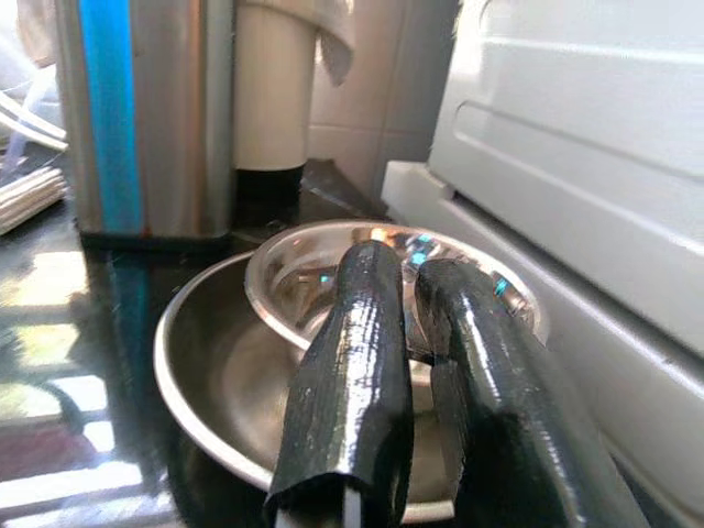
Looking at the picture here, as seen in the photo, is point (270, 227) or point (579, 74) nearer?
point (579, 74)

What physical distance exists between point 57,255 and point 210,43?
17.7 centimetres

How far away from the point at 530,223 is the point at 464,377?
11.75 inches

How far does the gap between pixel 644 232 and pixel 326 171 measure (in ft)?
1.234

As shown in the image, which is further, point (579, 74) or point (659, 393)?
point (579, 74)

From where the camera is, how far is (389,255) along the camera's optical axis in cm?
9.3

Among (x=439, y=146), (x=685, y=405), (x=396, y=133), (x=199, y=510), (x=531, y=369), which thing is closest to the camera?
(x=531, y=369)

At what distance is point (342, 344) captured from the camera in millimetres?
63

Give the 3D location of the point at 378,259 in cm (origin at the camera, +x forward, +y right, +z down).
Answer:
(8.7, 0.5, 0.1)

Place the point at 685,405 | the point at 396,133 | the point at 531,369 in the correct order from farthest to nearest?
1. the point at 396,133
2. the point at 685,405
3. the point at 531,369

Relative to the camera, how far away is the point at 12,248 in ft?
0.981

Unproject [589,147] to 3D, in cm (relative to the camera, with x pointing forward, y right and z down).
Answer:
(28.5, 15.6, -7.0)

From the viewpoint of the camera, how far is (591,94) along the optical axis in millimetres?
283

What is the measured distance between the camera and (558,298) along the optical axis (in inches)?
11.95

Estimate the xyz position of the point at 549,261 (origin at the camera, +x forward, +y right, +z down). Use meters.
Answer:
(0.323, 0.147, 0.005)

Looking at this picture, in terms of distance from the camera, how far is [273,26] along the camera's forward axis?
359 millimetres

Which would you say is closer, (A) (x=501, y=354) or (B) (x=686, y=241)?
(A) (x=501, y=354)

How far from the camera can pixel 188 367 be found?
18.5cm

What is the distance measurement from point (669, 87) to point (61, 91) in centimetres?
36.4

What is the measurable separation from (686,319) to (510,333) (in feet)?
0.743

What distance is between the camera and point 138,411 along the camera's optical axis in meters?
0.190

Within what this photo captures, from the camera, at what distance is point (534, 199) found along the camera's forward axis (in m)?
0.330

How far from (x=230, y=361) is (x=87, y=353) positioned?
0.242 ft
